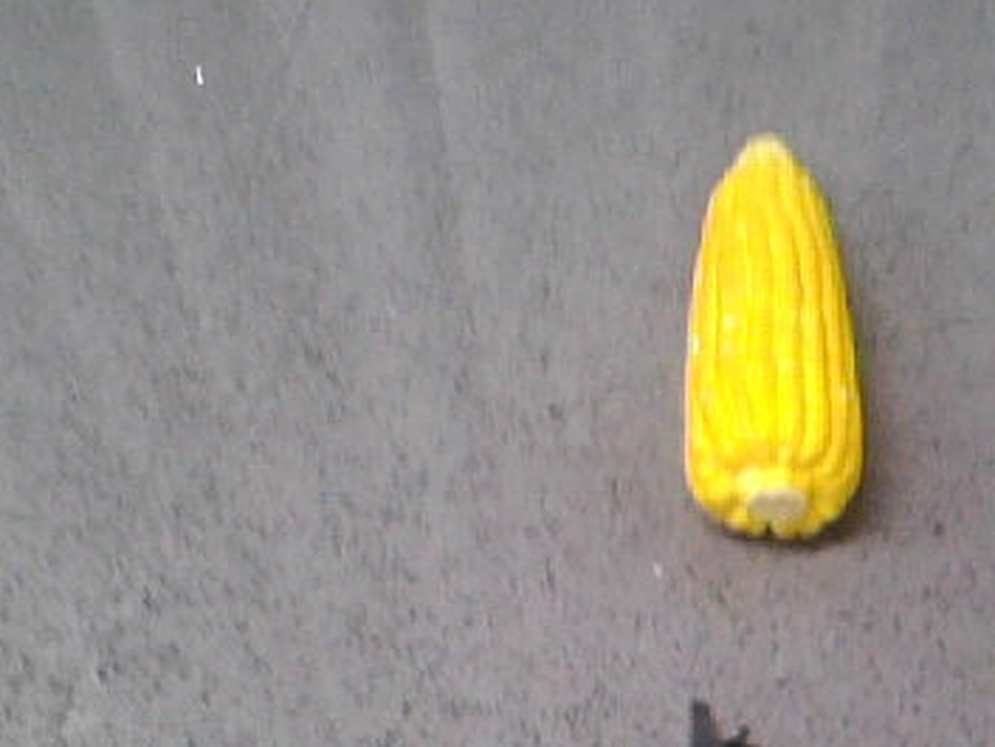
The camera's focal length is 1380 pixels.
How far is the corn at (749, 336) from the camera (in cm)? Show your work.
Actual size ≈ 4.8 cm
Opposite edges: (689, 336), (852, 336)
Size in pixels = 852 - 689 = 163 px
Depth = focal length * actual size / size in pixels = 1380 * 4.8 / 163 = 40.6 cm
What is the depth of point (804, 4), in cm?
62.6
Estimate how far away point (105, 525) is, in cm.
41.0
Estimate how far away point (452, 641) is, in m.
0.379
